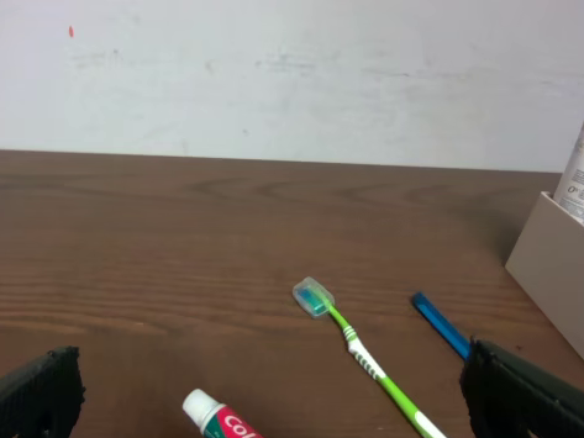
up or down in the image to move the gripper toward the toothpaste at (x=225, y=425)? down
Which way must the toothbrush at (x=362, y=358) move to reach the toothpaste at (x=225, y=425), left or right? left
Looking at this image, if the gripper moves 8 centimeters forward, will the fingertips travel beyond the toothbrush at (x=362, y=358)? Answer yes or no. no
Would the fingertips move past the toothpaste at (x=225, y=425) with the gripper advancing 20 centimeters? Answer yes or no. yes
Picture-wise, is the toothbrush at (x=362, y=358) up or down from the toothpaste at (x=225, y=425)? up
